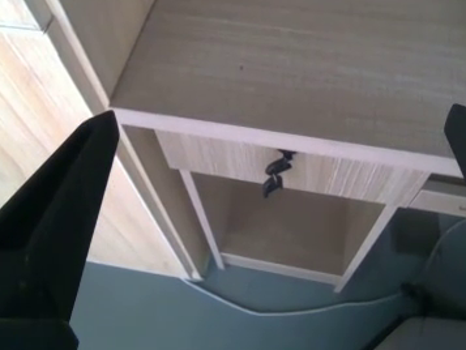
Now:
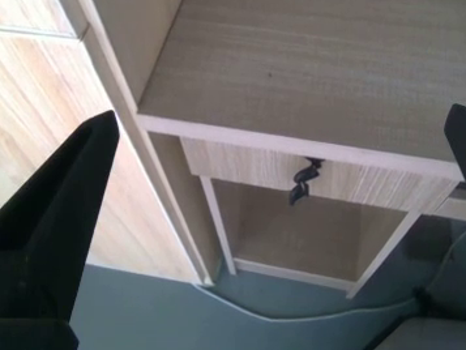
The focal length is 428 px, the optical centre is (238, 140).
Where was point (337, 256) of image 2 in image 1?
[324, 250]
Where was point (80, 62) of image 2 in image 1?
[46, 54]
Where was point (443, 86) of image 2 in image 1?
[413, 78]
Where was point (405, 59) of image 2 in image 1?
[377, 51]
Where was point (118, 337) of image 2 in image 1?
[106, 332]
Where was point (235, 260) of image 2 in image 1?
[222, 254]
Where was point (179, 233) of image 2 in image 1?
[162, 227]
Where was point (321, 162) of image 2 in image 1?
[293, 154]
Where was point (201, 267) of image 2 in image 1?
[188, 261]
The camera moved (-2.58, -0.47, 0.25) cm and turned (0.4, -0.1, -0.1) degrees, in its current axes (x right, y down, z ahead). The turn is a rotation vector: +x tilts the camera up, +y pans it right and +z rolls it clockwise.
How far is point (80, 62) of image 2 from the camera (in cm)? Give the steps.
In image 1: (46, 54)
Lens distortion: small
With the camera's turn undone = (46, 54) rotated by (-0.4, 0.1, 0.1) degrees = (47, 57)
Parallax in x = 47 − 80 = -33 px
Pixels from centre = 47 − 238 = -191 px
Depth = (focal length × move right − pixels from centre × move ahead) ÷ parallax = (428 × (-2.58) − (-191) × 0.25) ÷ (-33) = (-1104.24 − (-47.75)) ÷ (-33) = -1056.49 ÷ (-33) = 32.0 cm
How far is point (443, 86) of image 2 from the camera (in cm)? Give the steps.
In image 1: (413, 78)
Lens distortion: small
With the camera's turn undone = (413, 78) rotated by (-0.4, 0.1, 0.1) degrees = (414, 81)
Parallax in x = 414 − 443 = -29 px
Pixels from centre = 414 − 238 = 176 px
Depth = (focal length × move right − pixels from centre × move ahead) ÷ parallax = (428 × (-2.58) − 176 × 0.25) ÷ (-29) = (-1104.24 − 44) ÷ (-29) = -1148.24 ÷ (-29) = 39.6 cm
